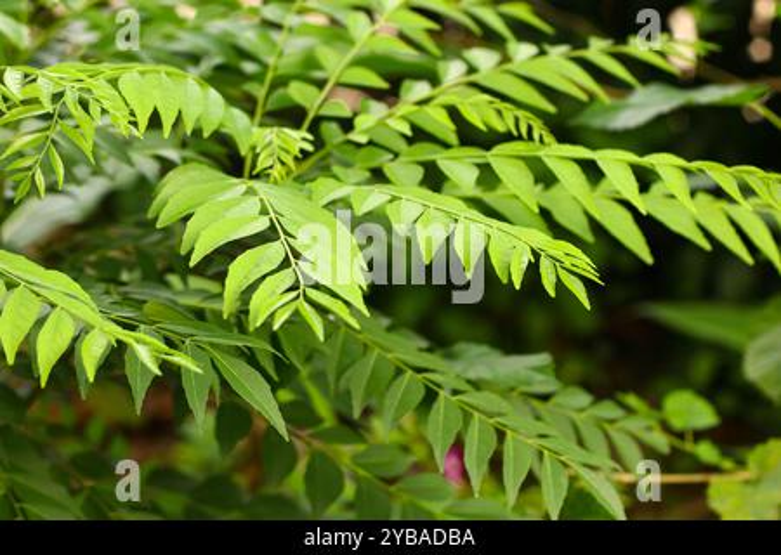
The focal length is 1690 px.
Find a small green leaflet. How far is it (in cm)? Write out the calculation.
Position in the image: (250, 387)
Opposite edges: (214, 349), (287, 437)
Size in pixels = sqrt((287 - 214)**2 + (437 - 349)**2) = 114 px
Real size ~ 3.7 cm
Distance from the camera = focal length * real size / size in pixels = 1690 * 3.7 / 114 = 54.9 cm
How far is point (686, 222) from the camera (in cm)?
65.6
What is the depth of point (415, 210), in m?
0.549
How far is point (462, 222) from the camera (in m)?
0.536
